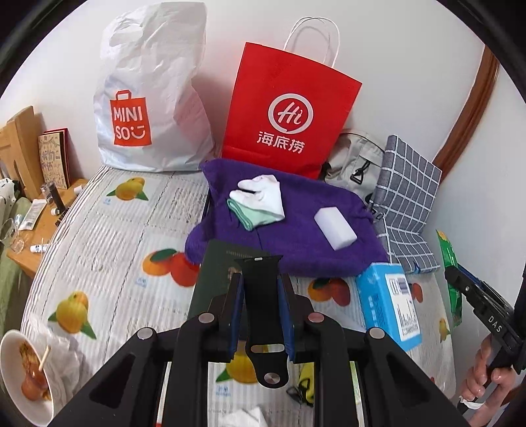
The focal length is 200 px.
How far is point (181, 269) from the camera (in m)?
0.259
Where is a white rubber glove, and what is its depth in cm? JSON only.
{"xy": [265, 199], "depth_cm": 33.6}
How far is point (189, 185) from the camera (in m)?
0.364
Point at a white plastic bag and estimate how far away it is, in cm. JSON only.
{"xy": [150, 116], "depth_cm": 24.1}
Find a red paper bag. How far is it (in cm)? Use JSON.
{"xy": [291, 104], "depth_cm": 31.8}
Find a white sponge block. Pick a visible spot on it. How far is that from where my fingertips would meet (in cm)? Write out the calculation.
Where the fingertips would meet: at (259, 280), depth: about 13.1 cm
White sponge block: at (329, 220), depth: about 36.1 cm
Forward = object depth - fingertip depth = 36.1 - 13.1 = 23.0 cm
Right of the fingertips: about 13.0 cm
Down from the fingertips: about -4.9 cm
Straight-line distance = sqrt(forward^2 + right^2 + down^2) = sqrt(23.0^2 + 13.0^2 + (-4.9)^2) = 26.9 cm
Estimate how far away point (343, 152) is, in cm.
42.8
